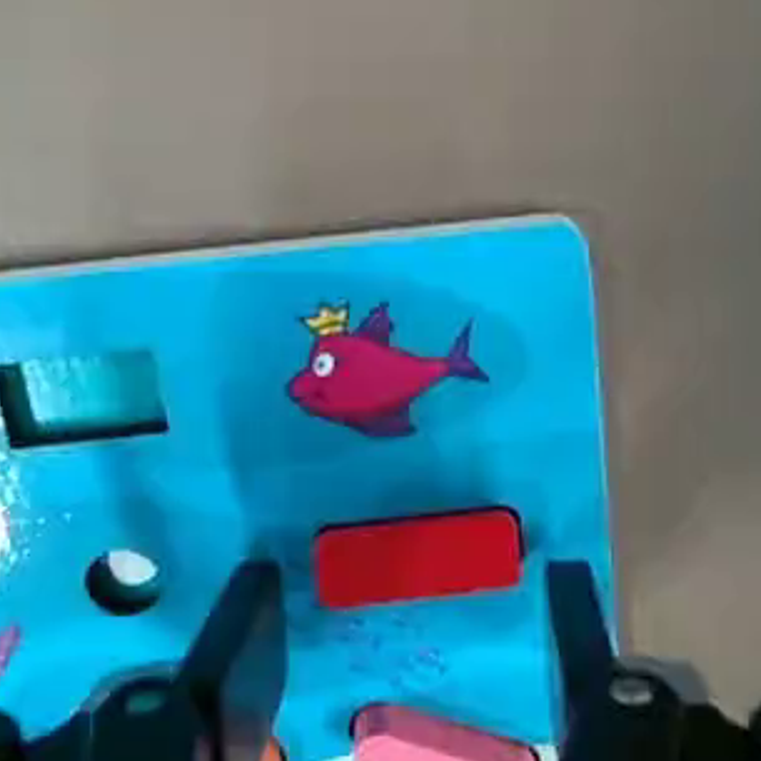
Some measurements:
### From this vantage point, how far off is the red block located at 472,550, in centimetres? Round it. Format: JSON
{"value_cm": 16}

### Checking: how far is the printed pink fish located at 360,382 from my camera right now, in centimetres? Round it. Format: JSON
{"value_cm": 15}

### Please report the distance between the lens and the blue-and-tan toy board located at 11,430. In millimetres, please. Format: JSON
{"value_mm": 153}

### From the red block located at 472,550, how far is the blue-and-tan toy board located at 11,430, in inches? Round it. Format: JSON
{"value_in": 3}

